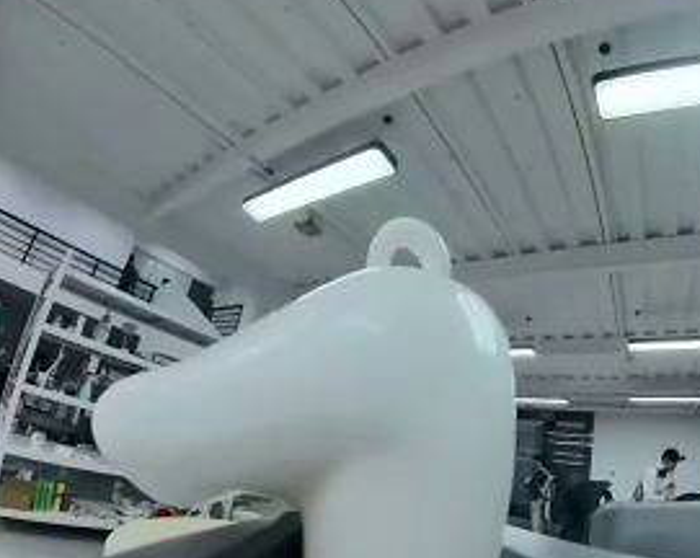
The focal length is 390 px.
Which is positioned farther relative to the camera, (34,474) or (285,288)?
(285,288)

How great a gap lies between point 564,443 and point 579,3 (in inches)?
248.40

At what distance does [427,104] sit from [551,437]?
5.938 metres

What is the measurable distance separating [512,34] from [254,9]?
1.170 m

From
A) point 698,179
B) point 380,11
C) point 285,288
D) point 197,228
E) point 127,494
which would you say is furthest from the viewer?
point 285,288

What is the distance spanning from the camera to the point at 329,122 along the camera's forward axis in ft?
6.565

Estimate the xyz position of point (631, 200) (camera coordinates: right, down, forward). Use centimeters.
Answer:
(181.5, -55.5, 219.6)

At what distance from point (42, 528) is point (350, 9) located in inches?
148.98

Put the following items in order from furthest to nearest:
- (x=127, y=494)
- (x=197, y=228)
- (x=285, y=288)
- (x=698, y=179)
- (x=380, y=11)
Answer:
(x=285, y=288) → (x=197, y=228) → (x=127, y=494) → (x=698, y=179) → (x=380, y=11)

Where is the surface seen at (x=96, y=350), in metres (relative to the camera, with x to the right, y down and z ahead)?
(-1.838, 0.477, 2.514)

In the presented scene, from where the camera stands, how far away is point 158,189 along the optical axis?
10.817ft

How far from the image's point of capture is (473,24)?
4.981 feet

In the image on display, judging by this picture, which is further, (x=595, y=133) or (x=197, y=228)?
(x=197, y=228)

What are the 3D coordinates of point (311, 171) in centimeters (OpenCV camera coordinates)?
(-21.6, -60.2, 216.0)

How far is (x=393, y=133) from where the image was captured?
2254mm

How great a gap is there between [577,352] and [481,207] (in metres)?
2.717

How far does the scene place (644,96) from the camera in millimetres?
1220

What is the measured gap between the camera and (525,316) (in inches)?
163.04

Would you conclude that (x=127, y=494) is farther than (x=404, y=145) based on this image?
Yes

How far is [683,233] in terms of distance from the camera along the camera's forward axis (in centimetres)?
227.3

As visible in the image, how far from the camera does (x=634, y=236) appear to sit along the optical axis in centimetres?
247.7

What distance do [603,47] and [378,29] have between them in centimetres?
101.0

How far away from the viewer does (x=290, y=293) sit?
182.44 inches
